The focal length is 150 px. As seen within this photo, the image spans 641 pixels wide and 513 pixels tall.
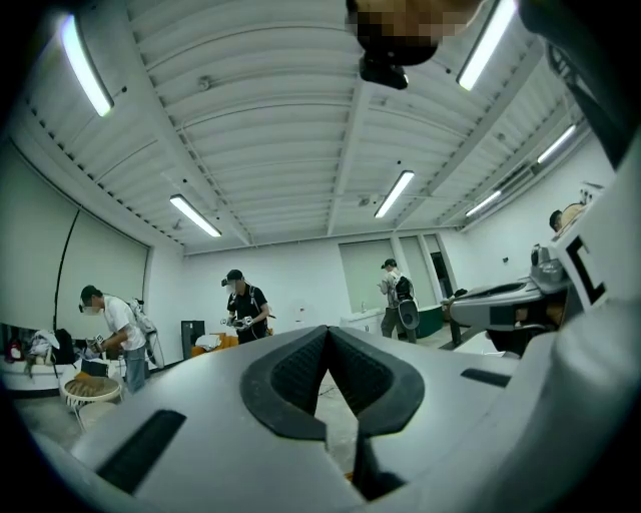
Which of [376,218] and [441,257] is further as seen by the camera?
[441,257]

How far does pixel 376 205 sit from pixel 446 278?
3259 mm

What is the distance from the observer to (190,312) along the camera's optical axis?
275.4 cm

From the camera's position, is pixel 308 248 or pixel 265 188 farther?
pixel 308 248

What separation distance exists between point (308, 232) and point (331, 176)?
5.303ft

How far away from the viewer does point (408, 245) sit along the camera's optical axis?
401.4cm

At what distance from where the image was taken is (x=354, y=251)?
3710 mm

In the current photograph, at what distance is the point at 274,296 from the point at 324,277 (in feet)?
3.794

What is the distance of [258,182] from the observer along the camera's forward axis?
1.938 meters

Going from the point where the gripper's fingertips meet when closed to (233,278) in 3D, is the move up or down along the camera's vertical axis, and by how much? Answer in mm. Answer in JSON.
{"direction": "down", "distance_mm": 203}

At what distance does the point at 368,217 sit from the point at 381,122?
219.3cm

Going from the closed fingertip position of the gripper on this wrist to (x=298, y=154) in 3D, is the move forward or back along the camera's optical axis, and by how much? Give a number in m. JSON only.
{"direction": "forward", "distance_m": 1.532}

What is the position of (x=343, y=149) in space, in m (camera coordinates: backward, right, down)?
(-1.590, 0.213, -1.252)

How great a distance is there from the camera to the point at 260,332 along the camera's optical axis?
152.1cm

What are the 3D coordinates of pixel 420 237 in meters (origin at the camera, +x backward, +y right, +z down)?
(-4.044, 2.809, -0.493)

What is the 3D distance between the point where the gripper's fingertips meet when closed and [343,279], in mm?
3360

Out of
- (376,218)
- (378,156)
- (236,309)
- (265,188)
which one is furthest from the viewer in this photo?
(376,218)

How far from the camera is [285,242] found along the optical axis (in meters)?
3.543

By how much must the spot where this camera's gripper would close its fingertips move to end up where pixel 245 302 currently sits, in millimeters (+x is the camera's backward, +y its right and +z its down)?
(-1461, -911, 490)

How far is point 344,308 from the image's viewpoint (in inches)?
125.53

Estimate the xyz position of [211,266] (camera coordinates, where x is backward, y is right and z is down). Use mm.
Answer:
(-3166, -2743, 278)

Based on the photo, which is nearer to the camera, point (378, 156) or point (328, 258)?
point (378, 156)

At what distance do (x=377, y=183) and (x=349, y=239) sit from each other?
5.479 ft

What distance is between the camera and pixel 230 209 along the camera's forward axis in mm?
2305

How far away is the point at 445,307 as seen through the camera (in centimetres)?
299.2

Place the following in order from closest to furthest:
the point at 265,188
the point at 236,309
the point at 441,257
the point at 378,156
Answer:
the point at 236,309, the point at 378,156, the point at 265,188, the point at 441,257

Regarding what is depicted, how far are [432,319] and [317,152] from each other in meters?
3.660
